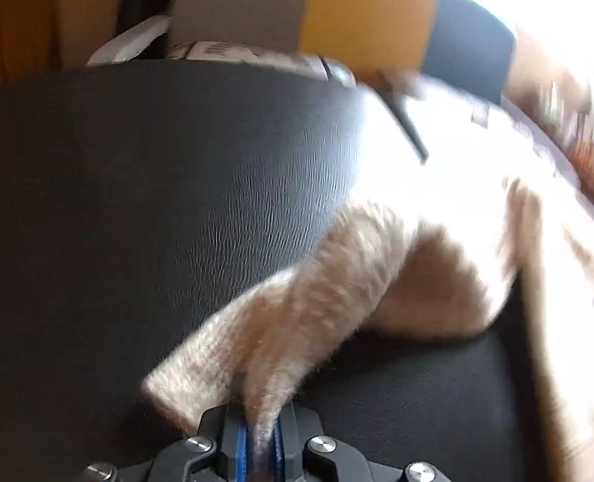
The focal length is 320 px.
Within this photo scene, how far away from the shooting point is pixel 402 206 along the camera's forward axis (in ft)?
0.365

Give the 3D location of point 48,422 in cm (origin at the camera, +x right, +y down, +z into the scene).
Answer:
(-10.3, 7.2, 8.9)

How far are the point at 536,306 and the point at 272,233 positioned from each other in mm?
198

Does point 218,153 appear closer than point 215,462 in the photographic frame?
No

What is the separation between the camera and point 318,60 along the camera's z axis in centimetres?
71.7

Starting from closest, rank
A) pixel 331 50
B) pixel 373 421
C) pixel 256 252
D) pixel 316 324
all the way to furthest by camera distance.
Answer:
1. pixel 316 324
2. pixel 373 421
3. pixel 256 252
4. pixel 331 50

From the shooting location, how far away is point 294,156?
0.821 feet

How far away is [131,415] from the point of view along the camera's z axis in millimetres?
105

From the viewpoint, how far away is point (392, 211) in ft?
0.354

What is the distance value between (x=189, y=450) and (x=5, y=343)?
12.0 centimetres

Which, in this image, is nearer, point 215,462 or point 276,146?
point 215,462

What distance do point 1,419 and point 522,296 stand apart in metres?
0.336

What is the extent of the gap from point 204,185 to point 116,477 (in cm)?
17.7

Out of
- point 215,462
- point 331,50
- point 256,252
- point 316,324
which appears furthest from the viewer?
point 331,50

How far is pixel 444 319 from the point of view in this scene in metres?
0.168

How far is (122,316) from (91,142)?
15.8 cm

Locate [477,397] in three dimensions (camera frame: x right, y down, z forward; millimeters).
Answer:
(107, 84, 149)

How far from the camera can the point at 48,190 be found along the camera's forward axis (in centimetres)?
17.0

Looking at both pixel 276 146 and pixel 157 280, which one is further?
pixel 276 146

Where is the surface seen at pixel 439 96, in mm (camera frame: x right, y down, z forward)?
(396, -410, 768)

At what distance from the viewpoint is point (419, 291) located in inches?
6.37

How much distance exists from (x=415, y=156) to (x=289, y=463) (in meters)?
0.312

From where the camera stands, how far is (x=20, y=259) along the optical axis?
134 mm
